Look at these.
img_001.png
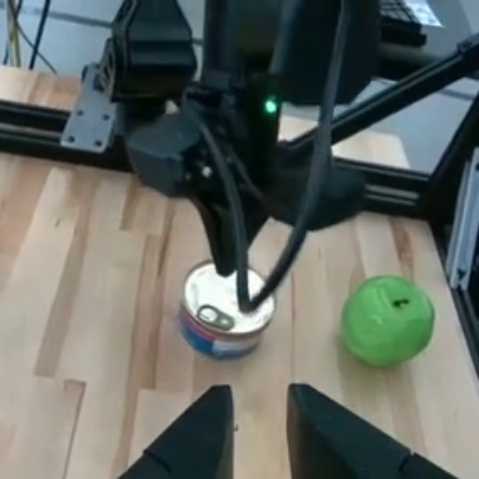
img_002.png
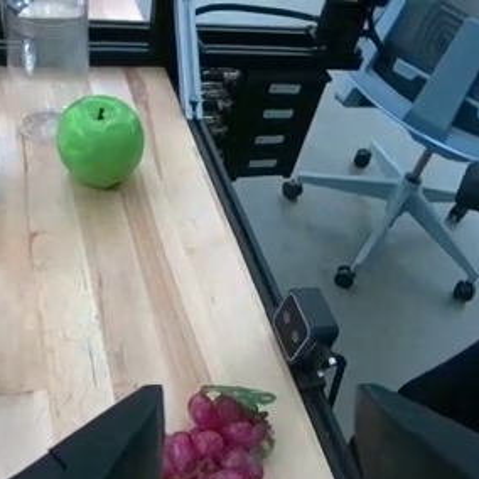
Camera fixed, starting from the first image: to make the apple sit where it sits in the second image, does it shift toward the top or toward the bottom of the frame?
toward the top
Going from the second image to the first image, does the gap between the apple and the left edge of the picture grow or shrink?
grow
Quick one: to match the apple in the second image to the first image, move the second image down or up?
down
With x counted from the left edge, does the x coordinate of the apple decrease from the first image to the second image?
yes
